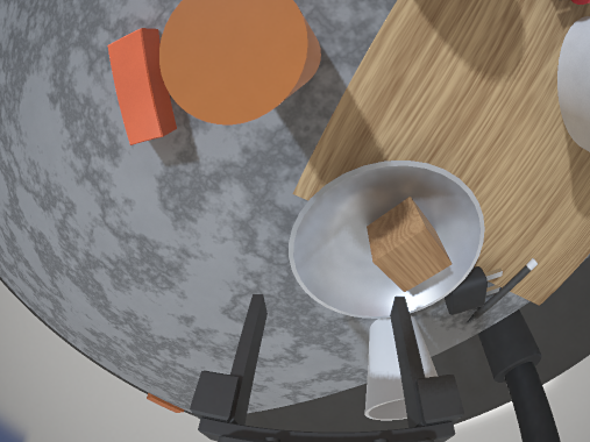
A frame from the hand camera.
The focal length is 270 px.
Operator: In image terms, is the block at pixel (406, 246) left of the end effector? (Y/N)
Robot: N
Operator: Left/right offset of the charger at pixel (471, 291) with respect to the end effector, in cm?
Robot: right 11.6 cm
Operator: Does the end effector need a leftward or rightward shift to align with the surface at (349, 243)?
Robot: right
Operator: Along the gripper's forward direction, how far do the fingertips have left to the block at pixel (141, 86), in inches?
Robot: approx. 1.8 in
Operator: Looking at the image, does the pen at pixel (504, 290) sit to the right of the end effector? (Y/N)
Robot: Y
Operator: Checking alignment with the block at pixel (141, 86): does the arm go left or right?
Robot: left
